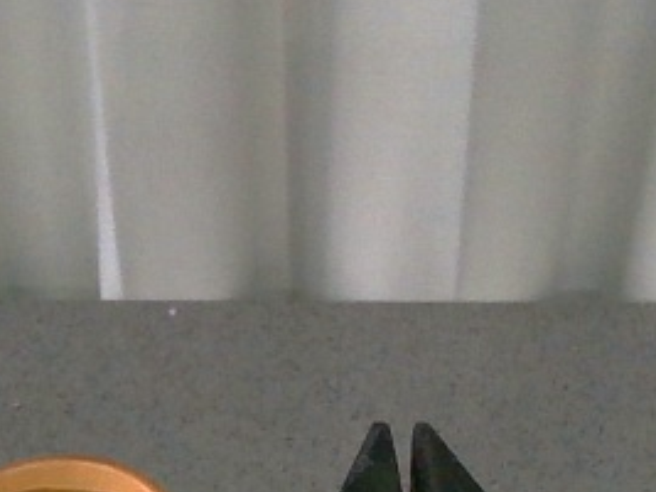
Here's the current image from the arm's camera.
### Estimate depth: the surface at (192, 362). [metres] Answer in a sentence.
From the lens, the surface at (192, 362) is about 0.557 m away.

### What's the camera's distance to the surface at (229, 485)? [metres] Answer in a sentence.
The camera sees the surface at (229, 485) at a depth of 0.478 m.

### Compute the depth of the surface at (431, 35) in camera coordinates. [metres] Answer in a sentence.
Measured from the camera, the surface at (431, 35) is 0.528 m away.

